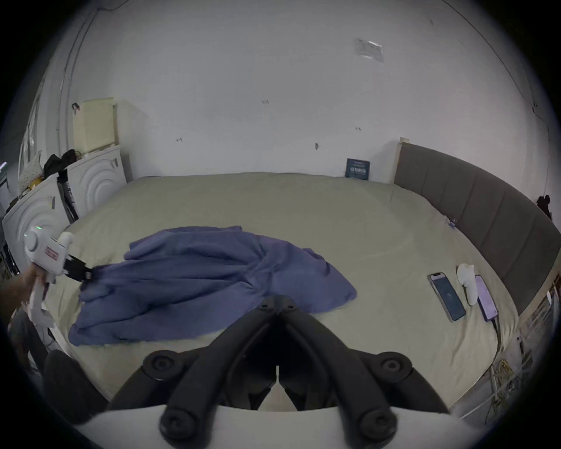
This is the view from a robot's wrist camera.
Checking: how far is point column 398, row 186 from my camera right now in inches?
about 34.4in

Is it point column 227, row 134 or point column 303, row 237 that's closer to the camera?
point column 303, row 237

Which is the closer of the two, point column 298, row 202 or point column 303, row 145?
point column 298, row 202

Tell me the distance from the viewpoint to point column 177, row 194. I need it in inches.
about 26.9in

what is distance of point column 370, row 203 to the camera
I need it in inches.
about 24.7in

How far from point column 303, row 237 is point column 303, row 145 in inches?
about 30.7in

